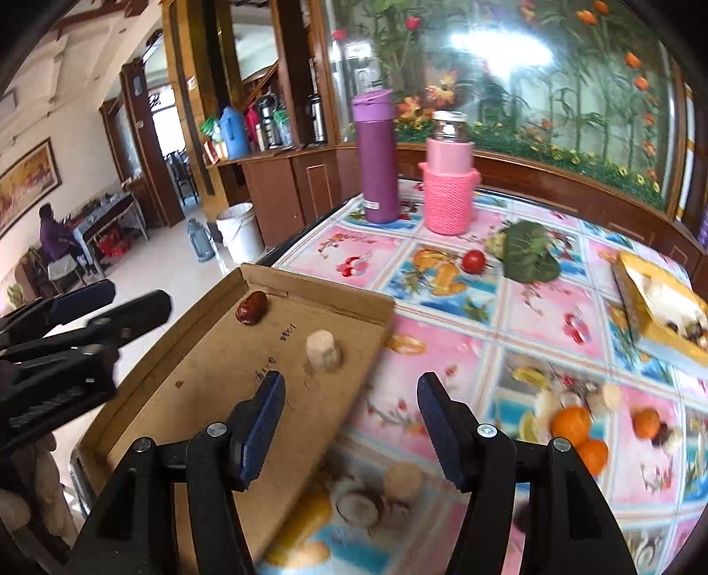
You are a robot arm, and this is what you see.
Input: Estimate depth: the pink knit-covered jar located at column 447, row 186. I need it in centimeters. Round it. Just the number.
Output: 33
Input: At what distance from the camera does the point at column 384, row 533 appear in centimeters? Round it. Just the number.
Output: 13
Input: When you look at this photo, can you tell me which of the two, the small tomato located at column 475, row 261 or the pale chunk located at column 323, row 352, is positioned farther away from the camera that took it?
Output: small tomato
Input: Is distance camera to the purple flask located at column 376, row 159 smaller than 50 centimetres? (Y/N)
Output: Y.
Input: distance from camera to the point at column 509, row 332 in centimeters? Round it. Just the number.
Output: 24
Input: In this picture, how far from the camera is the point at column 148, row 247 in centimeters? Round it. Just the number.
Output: 261
